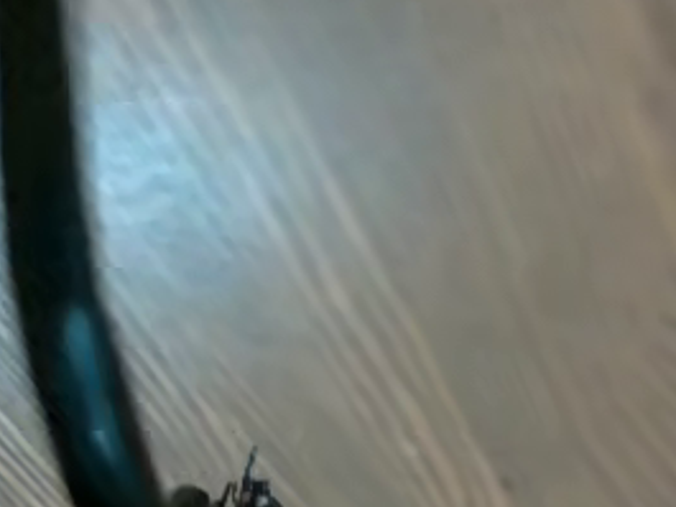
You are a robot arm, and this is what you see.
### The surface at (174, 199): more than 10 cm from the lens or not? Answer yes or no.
yes

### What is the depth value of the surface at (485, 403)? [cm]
31.6

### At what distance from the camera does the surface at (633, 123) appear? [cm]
31.2

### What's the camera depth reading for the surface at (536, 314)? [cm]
31.6

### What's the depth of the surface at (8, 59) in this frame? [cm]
18.4

